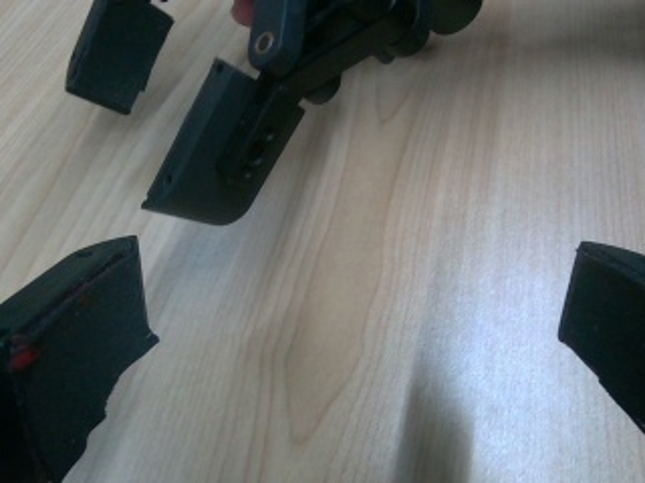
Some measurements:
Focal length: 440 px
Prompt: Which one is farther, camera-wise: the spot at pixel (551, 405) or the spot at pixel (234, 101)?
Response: Of the two, the spot at pixel (551, 405) and the spot at pixel (234, 101), the farther is the spot at pixel (551, 405).

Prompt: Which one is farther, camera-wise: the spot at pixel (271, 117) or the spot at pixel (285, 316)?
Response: Of the two, the spot at pixel (271, 117) and the spot at pixel (285, 316), the farther is the spot at pixel (285, 316).

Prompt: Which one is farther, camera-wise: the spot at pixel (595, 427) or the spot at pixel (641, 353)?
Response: Of the two, the spot at pixel (595, 427) and the spot at pixel (641, 353), the farther is the spot at pixel (595, 427).

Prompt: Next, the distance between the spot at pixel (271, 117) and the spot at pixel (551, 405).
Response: The direct distance between the spot at pixel (271, 117) and the spot at pixel (551, 405) works out to 11.6 centimeters.

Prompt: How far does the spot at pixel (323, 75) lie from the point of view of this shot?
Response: The range from the camera to the spot at pixel (323, 75) is 9.6 centimeters.

